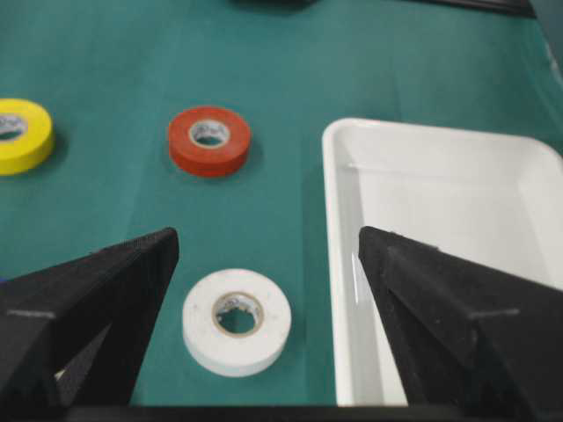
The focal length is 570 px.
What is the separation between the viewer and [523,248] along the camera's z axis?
498 mm

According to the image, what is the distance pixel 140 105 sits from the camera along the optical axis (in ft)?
1.793

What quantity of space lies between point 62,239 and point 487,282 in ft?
1.291

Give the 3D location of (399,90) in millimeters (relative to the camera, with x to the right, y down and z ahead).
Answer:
(132, -139, 619)

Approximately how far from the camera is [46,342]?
8.3 centimetres

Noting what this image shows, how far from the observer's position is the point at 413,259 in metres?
0.117

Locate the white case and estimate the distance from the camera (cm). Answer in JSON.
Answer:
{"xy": [422, 220], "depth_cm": 50.2}

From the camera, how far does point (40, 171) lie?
477 mm

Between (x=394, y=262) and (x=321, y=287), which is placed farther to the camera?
(x=321, y=287)

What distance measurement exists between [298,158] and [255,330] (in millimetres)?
192

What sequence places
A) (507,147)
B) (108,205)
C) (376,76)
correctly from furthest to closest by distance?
(376,76), (507,147), (108,205)

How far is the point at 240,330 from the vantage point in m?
0.412

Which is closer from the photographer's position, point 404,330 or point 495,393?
point 495,393

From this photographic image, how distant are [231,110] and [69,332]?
48.6 cm

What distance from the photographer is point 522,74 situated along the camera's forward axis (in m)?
0.670

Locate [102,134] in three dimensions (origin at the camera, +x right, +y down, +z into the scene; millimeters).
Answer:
(-158, -76, 515)

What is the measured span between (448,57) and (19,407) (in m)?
0.674

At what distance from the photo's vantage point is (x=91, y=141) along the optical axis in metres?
0.506
